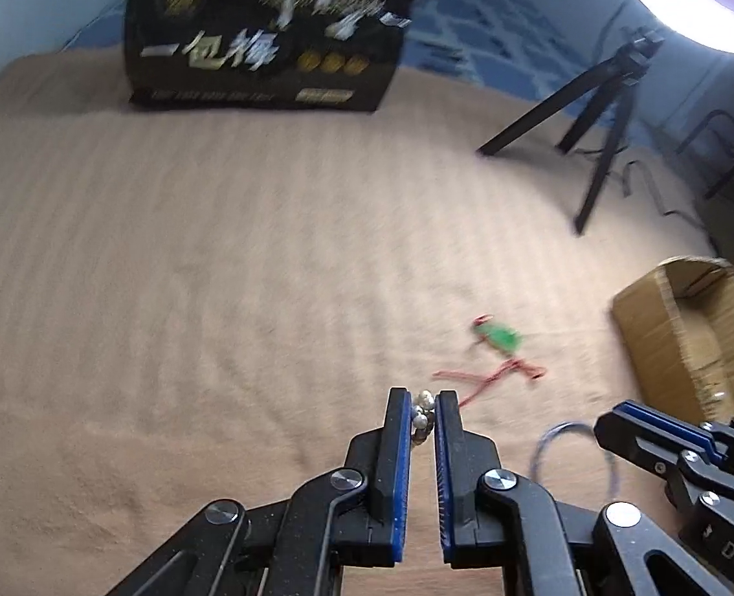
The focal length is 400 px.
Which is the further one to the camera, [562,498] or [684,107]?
[684,107]

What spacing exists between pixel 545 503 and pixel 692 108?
2.36 m

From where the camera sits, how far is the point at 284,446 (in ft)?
0.61

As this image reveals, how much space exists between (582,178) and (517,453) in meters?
0.32

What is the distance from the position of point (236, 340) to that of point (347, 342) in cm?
6.2

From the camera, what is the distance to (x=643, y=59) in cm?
22.8

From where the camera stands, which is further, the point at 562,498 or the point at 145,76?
the point at 145,76

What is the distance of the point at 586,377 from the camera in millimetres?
247

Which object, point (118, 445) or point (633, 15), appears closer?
point (118, 445)

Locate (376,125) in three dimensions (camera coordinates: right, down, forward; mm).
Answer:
(5, -153, 334)

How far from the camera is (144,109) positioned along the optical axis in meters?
0.28

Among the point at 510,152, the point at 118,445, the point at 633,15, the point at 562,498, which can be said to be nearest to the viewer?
the point at 118,445

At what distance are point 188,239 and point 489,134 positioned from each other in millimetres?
307

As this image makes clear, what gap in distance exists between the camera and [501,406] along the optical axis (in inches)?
8.82

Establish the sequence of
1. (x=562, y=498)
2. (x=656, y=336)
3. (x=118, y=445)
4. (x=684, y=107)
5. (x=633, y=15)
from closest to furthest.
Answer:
1. (x=118, y=445)
2. (x=562, y=498)
3. (x=656, y=336)
4. (x=633, y=15)
5. (x=684, y=107)

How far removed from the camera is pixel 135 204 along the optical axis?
0.771 ft

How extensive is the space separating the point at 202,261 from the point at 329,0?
22.0cm

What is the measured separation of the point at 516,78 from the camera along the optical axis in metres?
0.51

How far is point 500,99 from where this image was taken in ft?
1.38

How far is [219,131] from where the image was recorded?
286 mm

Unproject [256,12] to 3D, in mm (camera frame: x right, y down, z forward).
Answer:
(-93, -217, 242)

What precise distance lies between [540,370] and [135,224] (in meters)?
0.28

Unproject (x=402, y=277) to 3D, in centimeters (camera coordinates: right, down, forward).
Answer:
(2.3, -1.3, 25.5)
